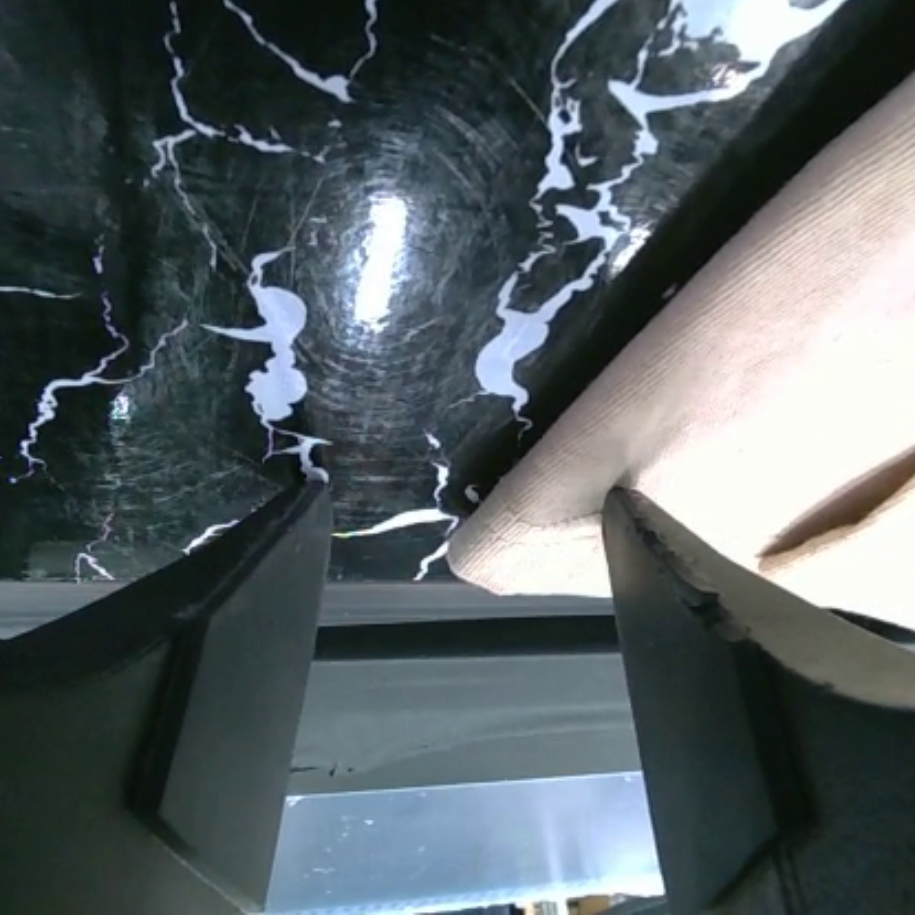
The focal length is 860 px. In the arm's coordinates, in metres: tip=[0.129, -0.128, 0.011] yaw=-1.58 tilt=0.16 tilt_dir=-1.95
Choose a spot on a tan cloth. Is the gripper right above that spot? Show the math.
Tan cloth: at (891, 351)
Where the gripper would land: (464, 505)
Gap right in the image ~ 0.061 m
Gap up in the image ~ 0.038 m
Image right, in the arm's axes = (cos(yaw), sin(yaw)) = (cos(-1.58), sin(-1.58)) = (-0.009, -1.000)
Image up, in the arm's axes = (-sin(yaw), cos(yaw)) = (1.000, -0.009)
Move = gap right * image right + gap up * image up = 0.061 * (-0.009, -1.000) + 0.038 * (1.000, -0.009) = (0.037, -0.061) m
Goal = tip + move = (0.129, -0.128) + (0.037, -0.061) = (0.166, -0.189) m
Length of the move = sqrt(0.037**2 + (-0.061)**2) = 0.071 m
Lined up (within 0.02 m)? 0.071 >= 0.02, so no
